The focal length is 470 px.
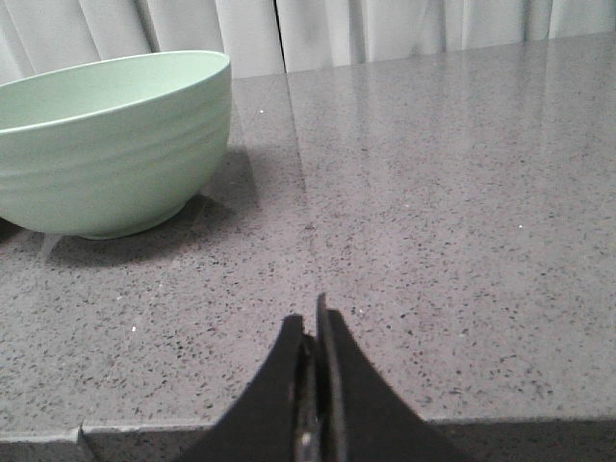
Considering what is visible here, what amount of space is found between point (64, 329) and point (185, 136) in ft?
0.407

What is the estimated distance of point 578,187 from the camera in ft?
1.002

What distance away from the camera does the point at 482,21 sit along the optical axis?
68.5cm

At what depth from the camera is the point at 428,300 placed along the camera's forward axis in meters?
0.230

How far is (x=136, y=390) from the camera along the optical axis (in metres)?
0.206

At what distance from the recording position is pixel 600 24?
26.70 inches

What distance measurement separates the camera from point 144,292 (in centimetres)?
26.9

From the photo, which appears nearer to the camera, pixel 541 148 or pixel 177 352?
pixel 177 352

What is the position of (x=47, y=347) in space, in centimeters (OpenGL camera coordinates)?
(-12.9, -6.4, -23.9)

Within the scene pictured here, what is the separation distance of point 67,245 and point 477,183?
0.943ft

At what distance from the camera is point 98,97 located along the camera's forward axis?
1.347ft

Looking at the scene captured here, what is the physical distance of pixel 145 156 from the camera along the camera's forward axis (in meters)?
0.268

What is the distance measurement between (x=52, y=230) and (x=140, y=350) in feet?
0.377

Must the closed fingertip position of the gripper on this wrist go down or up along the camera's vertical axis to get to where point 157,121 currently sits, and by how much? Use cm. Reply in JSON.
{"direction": "up", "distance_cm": 8.6}

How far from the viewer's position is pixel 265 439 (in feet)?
0.216

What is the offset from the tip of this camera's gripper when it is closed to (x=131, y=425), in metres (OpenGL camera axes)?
(-0.072, -0.050, -0.074)

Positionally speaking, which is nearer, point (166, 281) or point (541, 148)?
point (166, 281)

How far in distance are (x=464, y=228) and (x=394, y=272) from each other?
6.0 cm

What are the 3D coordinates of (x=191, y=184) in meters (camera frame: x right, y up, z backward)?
(-0.075, 0.023, -0.310)

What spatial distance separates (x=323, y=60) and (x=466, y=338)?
610 mm

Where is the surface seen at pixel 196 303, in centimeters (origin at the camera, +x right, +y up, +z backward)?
(-5.8, -4.5, -25.4)

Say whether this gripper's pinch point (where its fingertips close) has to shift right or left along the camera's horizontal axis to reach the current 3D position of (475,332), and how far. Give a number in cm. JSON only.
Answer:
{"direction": "right", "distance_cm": 7.2}

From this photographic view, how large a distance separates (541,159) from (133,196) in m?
0.283

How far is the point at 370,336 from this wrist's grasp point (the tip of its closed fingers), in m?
0.104

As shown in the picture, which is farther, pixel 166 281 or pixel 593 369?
pixel 166 281

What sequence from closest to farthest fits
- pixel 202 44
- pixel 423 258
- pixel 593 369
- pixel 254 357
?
pixel 593 369 < pixel 254 357 < pixel 423 258 < pixel 202 44

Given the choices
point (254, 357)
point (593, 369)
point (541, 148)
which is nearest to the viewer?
point (593, 369)
